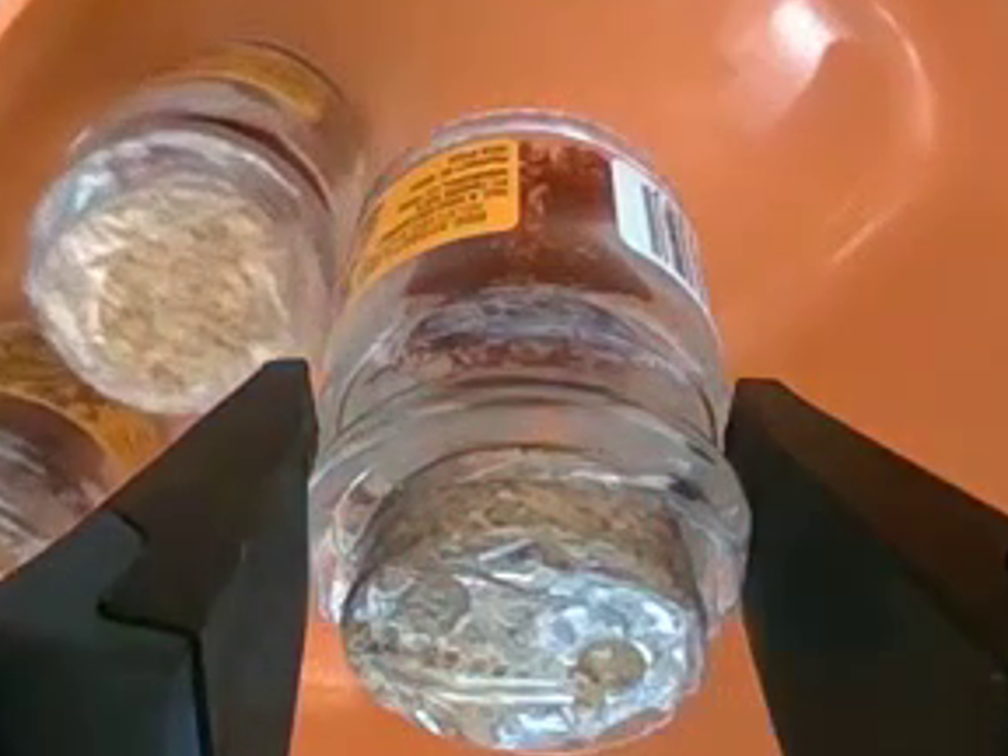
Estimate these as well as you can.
- How far should the jaws open to grab the cork-topped spice jar near x=526, y=509? Reply in plain English.
- For the cork-topped spice jar near x=526, y=509, the width is 3.3 cm.
- real length of the cork-topped spice jar near x=526, y=509? Reply in plain English.
- At its longest, the cork-topped spice jar near x=526, y=509 measures roughly 6.2 cm.
- Depth of the cork-topped spice jar near x=526, y=509 from the viewer? Reply in plain English.
- From the lens, the cork-topped spice jar near x=526, y=509 is about 8.6 cm away.
